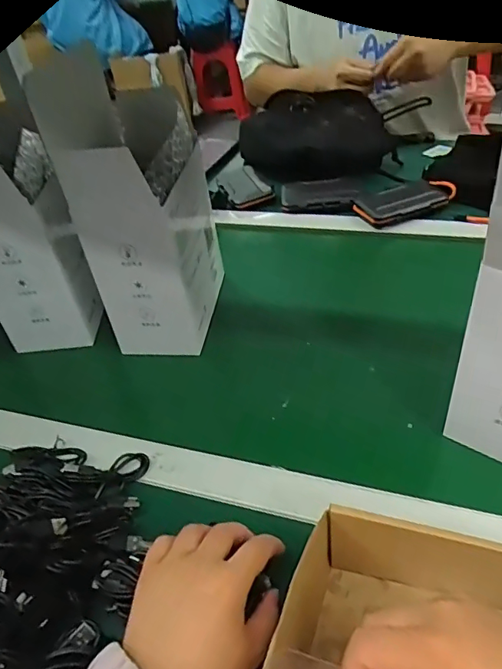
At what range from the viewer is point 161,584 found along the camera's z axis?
1.075ft

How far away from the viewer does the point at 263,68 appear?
1085 mm

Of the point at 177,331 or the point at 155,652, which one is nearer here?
the point at 155,652

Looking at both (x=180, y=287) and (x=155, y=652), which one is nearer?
(x=155, y=652)

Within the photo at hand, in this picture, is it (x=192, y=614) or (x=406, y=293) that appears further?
(x=406, y=293)

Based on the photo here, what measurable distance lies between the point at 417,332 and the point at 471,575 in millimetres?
563

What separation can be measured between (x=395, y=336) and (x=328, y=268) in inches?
6.88

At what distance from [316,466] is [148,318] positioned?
16.92 inches

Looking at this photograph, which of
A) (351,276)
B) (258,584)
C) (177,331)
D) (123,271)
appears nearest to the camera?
(258,584)

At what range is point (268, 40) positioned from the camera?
41.74 inches

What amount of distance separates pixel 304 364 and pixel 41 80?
1.751 feet

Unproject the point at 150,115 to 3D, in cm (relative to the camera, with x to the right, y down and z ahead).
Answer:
(-13.7, -29.9, 69.6)

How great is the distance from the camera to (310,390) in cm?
82.5

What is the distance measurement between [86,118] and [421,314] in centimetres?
60.3

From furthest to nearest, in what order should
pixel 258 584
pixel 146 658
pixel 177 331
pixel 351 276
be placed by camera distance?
pixel 351 276 > pixel 177 331 > pixel 258 584 > pixel 146 658

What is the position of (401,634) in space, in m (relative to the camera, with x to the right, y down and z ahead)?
(0.071, 0.143, 0.243)

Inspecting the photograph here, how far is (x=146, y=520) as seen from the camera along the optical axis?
42.7 centimetres

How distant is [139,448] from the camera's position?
1.575 feet

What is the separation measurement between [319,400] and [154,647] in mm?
558

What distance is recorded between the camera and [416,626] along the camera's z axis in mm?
241

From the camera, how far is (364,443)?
0.86 m

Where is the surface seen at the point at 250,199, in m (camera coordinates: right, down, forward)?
(-0.001, -0.218, 0.823)

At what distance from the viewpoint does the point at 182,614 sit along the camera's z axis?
0.31 meters
